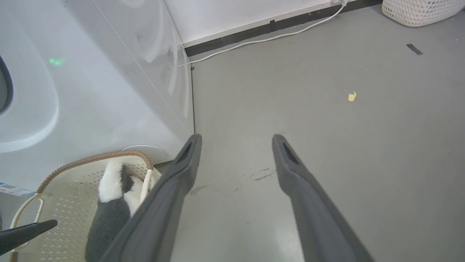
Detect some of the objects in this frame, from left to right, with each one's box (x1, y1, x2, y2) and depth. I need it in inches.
1. white washing machine: [0, 0, 194, 195], 10.2 in
2. white laundry basket: [10, 150, 161, 262], 17.2 in
3. gray and white plush: [85, 162, 143, 262], 14.9 in

